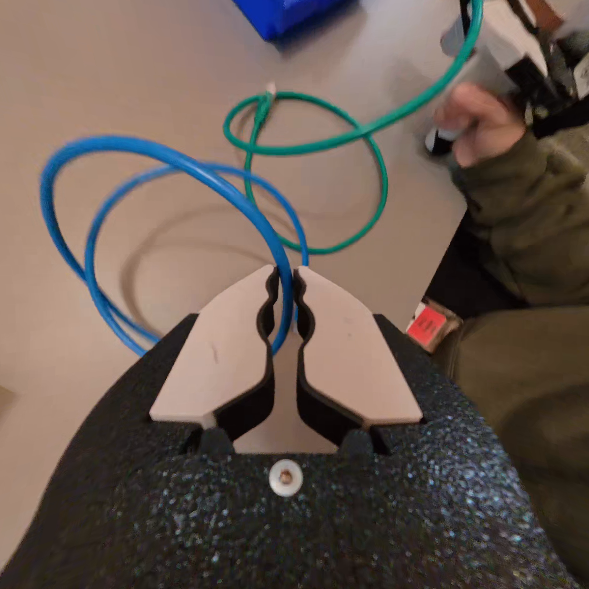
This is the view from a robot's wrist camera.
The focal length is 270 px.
Query: From this vantage point, how far off is point (220, 217) in cm? Leave out the unit.
Result: 26.7
Query: Point (12, 334) or point (401, 177), which one's closer?
Result: point (12, 334)
Query: Depth check: is point (208, 329) in front of point (19, 80) from the camera's point of view? Return a boolean.
Result: true
